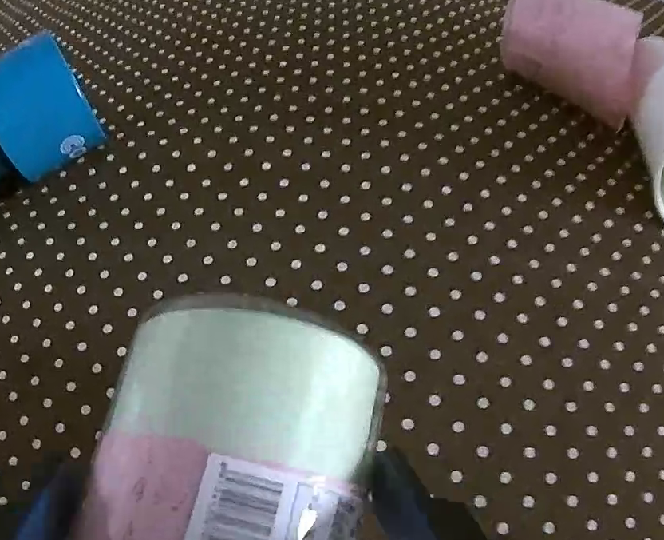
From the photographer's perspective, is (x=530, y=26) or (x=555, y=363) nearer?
(x=555, y=363)

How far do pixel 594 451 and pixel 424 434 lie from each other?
0.066m

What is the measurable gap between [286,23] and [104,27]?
13.7 centimetres

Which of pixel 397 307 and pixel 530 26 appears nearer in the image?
pixel 397 307

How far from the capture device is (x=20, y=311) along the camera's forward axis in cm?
17.8

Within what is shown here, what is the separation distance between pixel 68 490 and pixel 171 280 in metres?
0.107

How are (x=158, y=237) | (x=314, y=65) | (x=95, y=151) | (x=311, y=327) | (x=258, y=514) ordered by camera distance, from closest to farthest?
(x=258, y=514) → (x=311, y=327) → (x=158, y=237) → (x=95, y=151) → (x=314, y=65)

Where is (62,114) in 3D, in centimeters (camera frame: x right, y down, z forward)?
(-11.3, -7.2, 18.4)

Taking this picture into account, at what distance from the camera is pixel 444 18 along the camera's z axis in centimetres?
28.8

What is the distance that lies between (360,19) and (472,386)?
235mm

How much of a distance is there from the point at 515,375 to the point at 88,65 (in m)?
0.299

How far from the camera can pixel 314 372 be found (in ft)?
0.330

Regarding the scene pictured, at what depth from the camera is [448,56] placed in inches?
10.38

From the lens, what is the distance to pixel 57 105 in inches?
7.10

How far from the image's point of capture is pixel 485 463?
5.85 inches

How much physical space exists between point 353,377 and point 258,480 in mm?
32

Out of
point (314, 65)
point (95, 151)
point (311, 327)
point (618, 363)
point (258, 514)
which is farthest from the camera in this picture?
point (314, 65)

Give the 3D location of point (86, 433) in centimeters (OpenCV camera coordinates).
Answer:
(-8.6, 5.7, 15.1)

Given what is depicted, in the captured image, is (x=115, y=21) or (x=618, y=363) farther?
(x=115, y=21)

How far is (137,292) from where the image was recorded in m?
0.183

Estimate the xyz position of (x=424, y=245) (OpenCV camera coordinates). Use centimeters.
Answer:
(3.7, -1.0, 19.3)

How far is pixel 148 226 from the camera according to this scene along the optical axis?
200 millimetres

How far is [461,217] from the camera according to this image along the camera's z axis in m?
0.200
